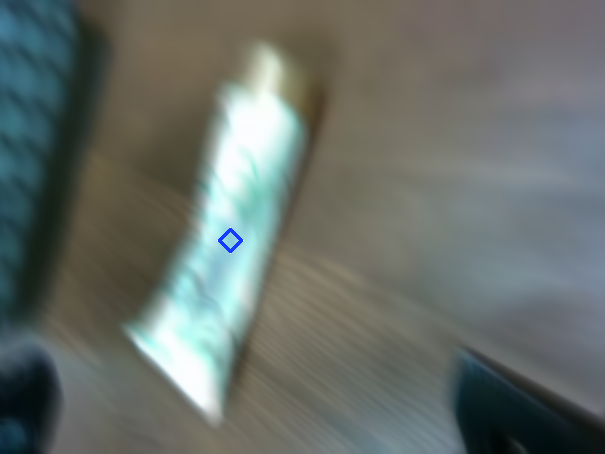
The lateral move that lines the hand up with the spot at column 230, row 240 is fourteen millimetres left.
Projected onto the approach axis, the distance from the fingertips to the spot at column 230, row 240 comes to one hundred forty-three millimetres.
